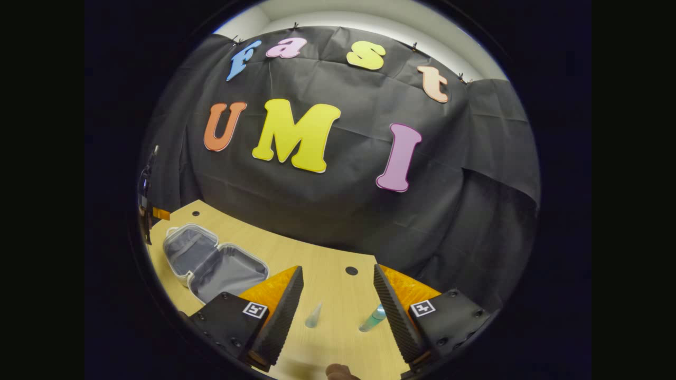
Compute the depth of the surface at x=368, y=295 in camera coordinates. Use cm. About 49.2 cm from the camera.
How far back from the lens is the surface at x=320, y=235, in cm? 75.5 cm.
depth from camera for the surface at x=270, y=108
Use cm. That's 61.3 cm.
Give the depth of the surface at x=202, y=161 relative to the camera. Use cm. Approximately 69.4 cm.
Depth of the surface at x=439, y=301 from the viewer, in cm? 6.0 cm or so.
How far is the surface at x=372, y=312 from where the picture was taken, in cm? Roughly 40.8 cm from the viewpoint.
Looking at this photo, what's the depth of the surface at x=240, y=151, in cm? It's 68.0 cm away.
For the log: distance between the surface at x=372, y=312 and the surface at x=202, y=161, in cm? Approximately 115.4 cm.
